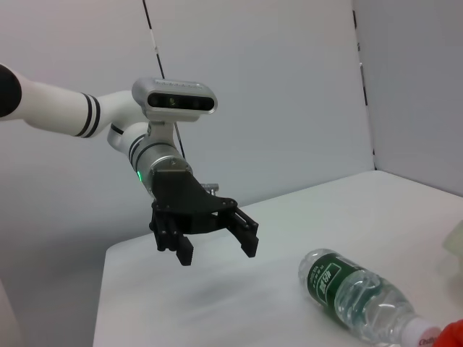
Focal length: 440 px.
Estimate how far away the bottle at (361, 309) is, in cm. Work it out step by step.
Real size ≈ 6.1 cm
Endpoints: (347, 327), (385, 280)
Apparent size = √((385 - 347)² + (327 - 280)²) = 60 px
Depth = focal length × real size / apparent size = 440 × 6.1 / 60 = 44.7 cm
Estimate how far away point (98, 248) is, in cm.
90.3
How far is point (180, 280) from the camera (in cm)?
66.4
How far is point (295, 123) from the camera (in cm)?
93.3
